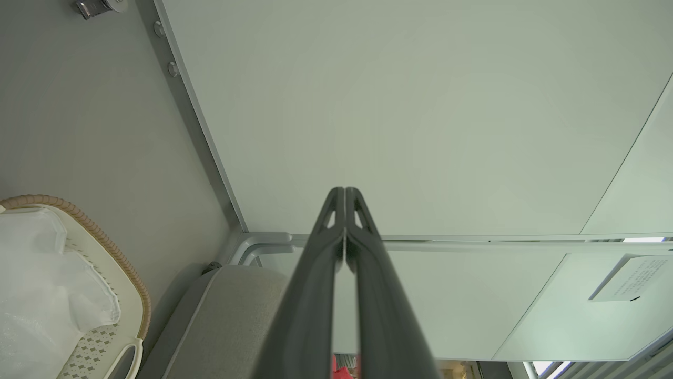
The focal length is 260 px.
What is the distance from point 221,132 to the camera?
2.272ft

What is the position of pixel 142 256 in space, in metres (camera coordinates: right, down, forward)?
(-0.445, 0.176, 0.567)

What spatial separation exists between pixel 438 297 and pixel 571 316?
57.1 cm

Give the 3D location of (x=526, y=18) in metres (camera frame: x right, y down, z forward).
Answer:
(0.367, -0.313, 0.480)

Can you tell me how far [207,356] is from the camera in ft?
1.659

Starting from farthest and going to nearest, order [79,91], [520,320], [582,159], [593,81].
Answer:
[520,320], [582,159], [593,81], [79,91]

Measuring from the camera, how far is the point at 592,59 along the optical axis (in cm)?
50.3

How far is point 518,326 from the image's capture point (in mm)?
1073

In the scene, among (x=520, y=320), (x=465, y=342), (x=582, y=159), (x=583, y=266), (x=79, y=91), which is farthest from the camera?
(x=465, y=342)

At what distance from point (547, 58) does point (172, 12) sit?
0.801 metres

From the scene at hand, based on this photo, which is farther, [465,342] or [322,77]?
[465,342]

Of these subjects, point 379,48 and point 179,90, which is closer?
point 379,48

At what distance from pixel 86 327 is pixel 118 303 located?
0.058 meters

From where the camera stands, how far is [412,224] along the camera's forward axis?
826 mm

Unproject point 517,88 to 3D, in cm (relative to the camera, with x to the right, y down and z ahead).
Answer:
(39.5, -20.1, 55.3)

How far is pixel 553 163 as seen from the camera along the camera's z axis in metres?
0.645

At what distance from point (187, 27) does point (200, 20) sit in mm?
36

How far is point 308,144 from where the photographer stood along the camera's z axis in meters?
0.692

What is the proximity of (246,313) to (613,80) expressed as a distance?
96.1 centimetres

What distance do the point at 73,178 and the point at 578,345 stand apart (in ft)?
6.321

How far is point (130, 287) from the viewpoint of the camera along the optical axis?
15.46 inches

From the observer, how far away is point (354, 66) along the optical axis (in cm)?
56.9

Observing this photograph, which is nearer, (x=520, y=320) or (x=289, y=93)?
(x=289, y=93)
